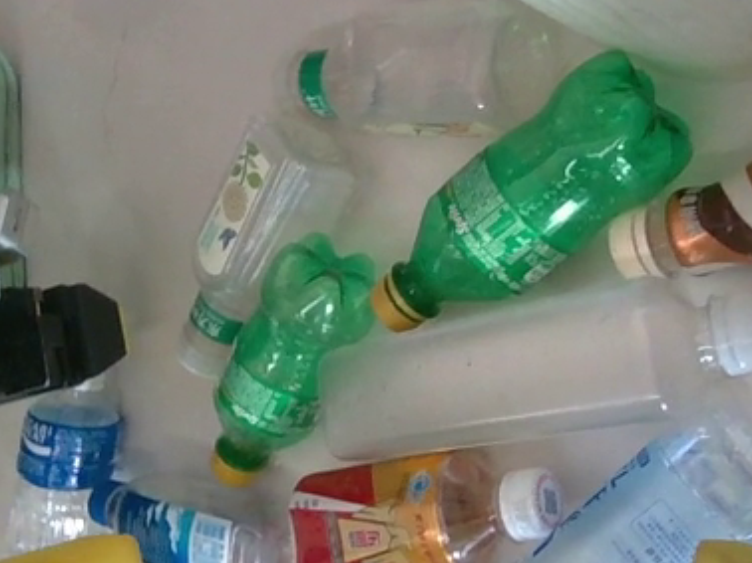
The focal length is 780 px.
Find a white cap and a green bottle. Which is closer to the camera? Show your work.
White cap: at (532, 500), depth ≈ 33.2 cm
Green bottle: at (315, 295), depth ≈ 38.8 cm
Compare the depths: 33.2 < 38.8
Closer: white cap
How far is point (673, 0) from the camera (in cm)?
23.1
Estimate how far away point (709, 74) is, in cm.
32.1
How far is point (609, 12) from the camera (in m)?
0.247
